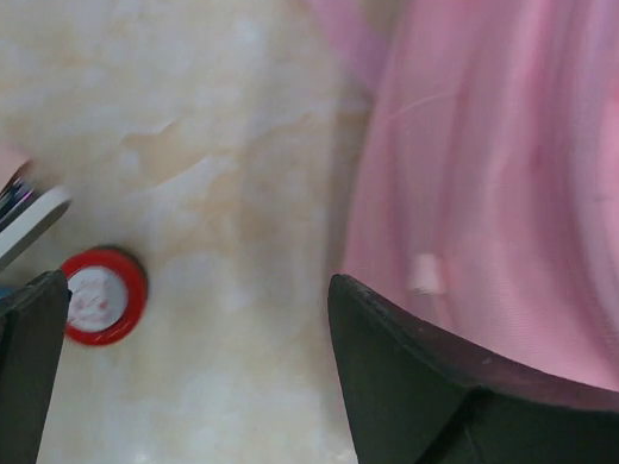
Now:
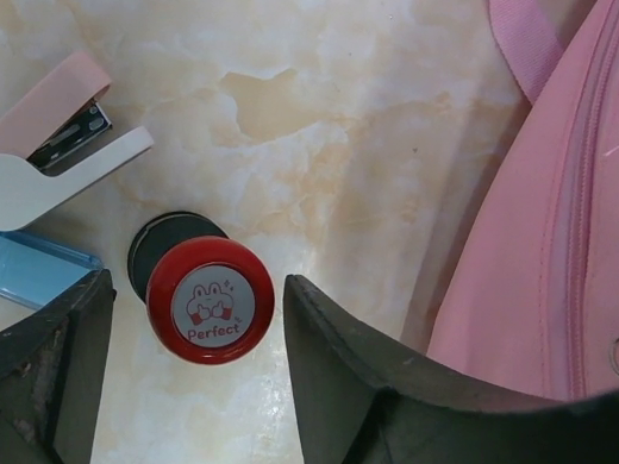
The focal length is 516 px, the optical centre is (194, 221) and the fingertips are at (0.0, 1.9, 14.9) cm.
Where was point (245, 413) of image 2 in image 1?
[199, 409]
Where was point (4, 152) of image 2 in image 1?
out of view
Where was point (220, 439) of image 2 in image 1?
[182, 436]
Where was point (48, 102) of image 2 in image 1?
out of view
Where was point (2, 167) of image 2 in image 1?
out of view
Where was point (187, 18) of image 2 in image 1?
[85, 101]
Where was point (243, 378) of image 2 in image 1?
[188, 378]
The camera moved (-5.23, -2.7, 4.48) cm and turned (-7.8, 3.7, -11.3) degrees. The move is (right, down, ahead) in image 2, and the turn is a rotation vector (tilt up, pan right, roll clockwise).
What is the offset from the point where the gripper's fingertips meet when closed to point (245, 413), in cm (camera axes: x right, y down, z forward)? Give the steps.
In image 1: (199, 409)
Lens distortion: small
Without the rotation = (199, 409) rotated by (7.8, -3.7, 11.3) degrees = (137, 328)
Parallax in x = 137 − 245 = -108 px
Pixels from centre = 137 − 194 = -57 px
Depth = (focal length × move right − pixels from centre × move ahead) / parallax = (516 × (-5.23) − (-57) × 4.48) / (-108) = (-2698.68 − (-255.36)) / (-108) = -2443.32 / (-108) = 22.6 cm
Right of the camera = (x − centre x) × depth / focal length = (245 − 194) × 22.6 / 516 = 2.2 cm
Down from the camera = (y − centre y) × depth / focal length = (413 − 221) × 22.6 / 516 = 8.4 cm
Offset = (right, down, depth) − fingertips = (2.2, 8.4, 22.6) − (0.0, 1.9, 14.9) = (2.2, 6.5, 7.7) cm
Between the fingers? no
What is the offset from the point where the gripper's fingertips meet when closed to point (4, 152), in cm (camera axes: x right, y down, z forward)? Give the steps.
In image 1: out of view, so can't triangulate
Depth by eye ≈ 17.2 cm
Right of the camera = (x − centre x) × depth / focal length = (4 − 194) × 17.2 / 516 = -6.3 cm
Down from the camera = (y − centre y) × depth / focal length = (152 − 221) × 17.2 / 516 = -2.3 cm
Offset = (right, down, depth) − fingertips = (-6.3, -2.3, 17.2) − (0.0, 1.9, 14.9) = (-6.3, -4.2, 2.3) cm
Between the fingers? no
